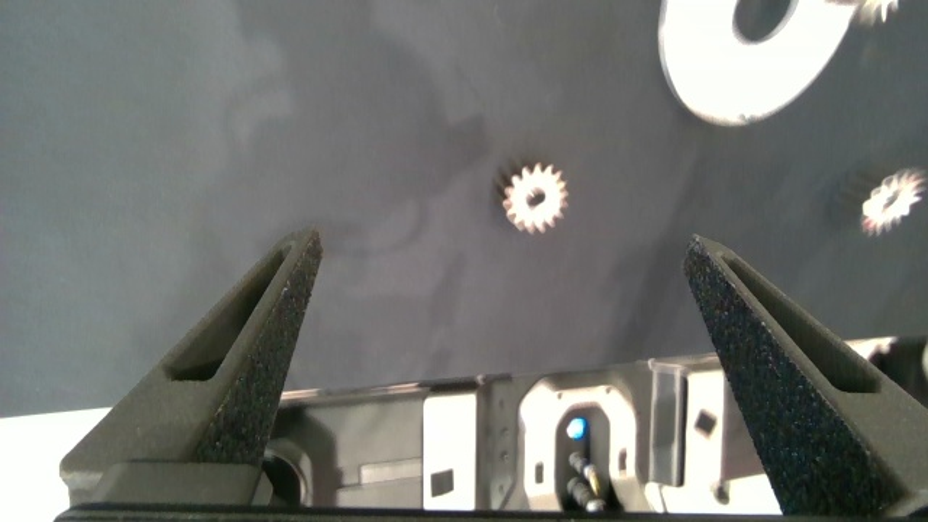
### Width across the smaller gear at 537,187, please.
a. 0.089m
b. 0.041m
b. 0.041m

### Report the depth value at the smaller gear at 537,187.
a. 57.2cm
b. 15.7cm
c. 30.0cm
c. 30.0cm

